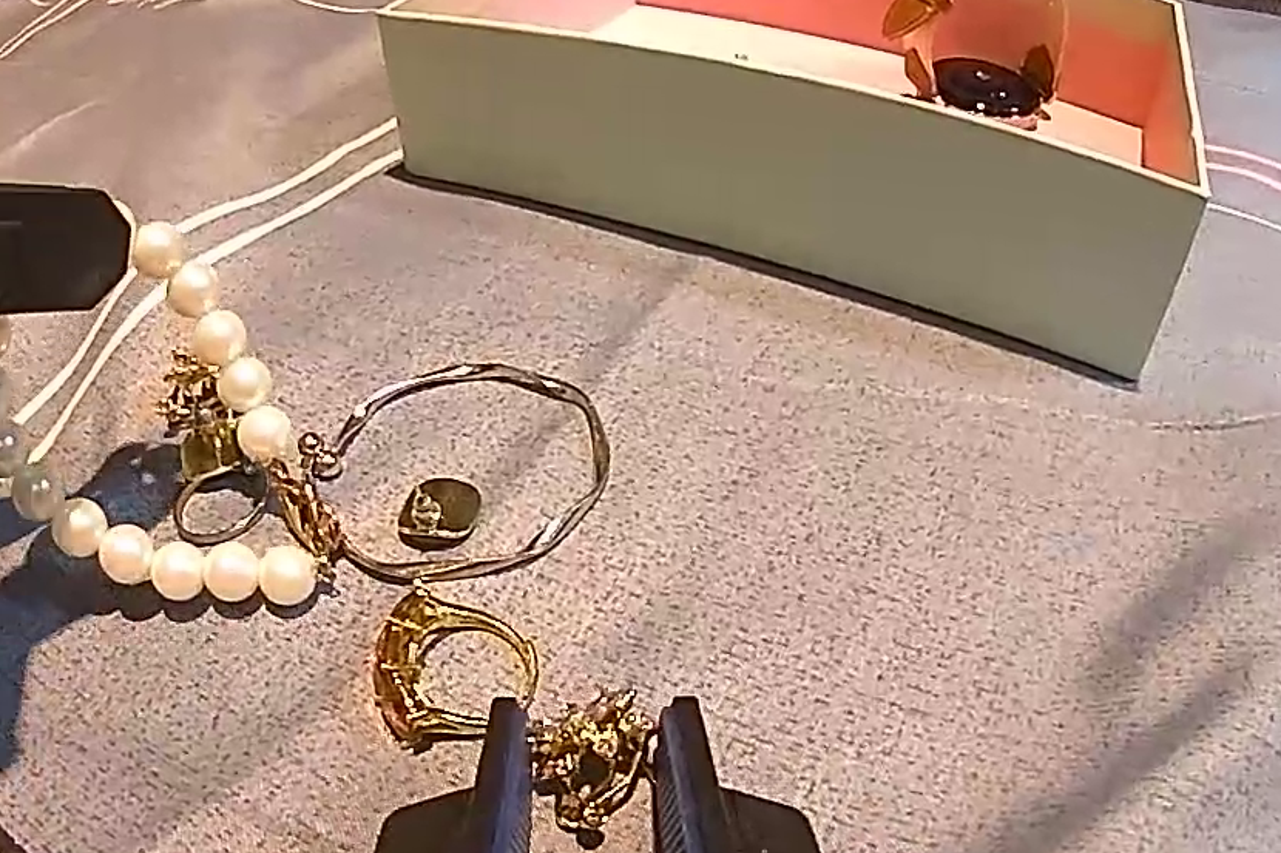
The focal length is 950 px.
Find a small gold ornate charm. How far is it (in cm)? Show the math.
Position in the image: (591, 759)
Endpoints: (571, 708), (624, 804)
Size in the image = sqrt((624 - 571)^2 + (804 - 708)^2) = 110 px
Actual size: about 1.5 cm
Distance = focal length * actual size / size in the image = 950 * 1.5 / 110 = 13.0 cm
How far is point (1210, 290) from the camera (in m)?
0.202
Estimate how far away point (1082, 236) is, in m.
0.168
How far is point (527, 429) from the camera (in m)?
0.175
